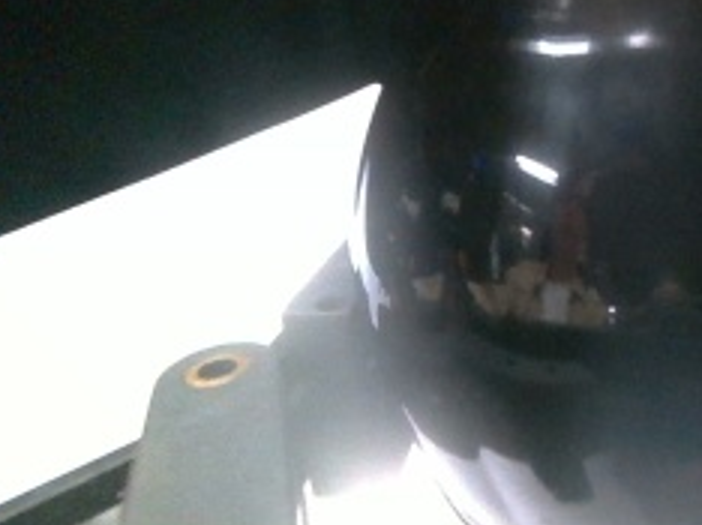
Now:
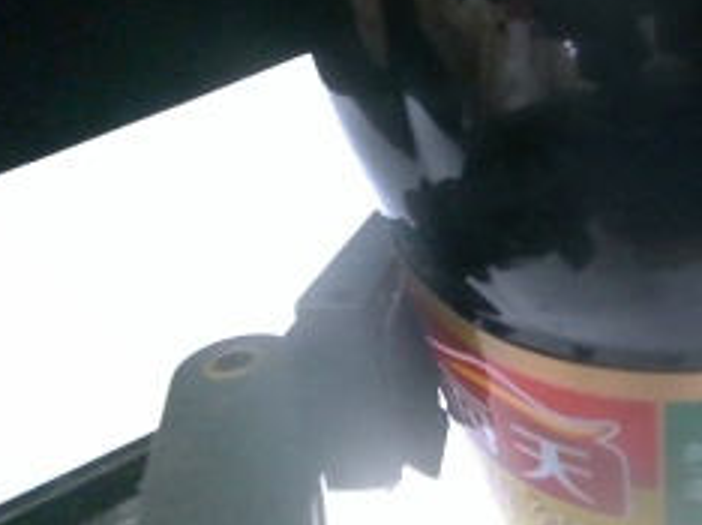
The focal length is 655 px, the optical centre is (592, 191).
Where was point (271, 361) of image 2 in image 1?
on the gripper
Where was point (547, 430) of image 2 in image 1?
out of view
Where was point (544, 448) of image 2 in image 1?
out of view
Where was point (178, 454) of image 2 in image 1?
on the gripper
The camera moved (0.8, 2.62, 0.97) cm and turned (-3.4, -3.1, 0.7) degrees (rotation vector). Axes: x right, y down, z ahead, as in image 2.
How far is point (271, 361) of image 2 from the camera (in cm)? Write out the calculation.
Same point in image 1: it moves with the camera, so can't triangulate
Depth ≈ 6.9 cm
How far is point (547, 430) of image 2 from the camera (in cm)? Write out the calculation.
Same point in image 1: out of view, so can't triangulate
Depth ≈ 7.0 cm
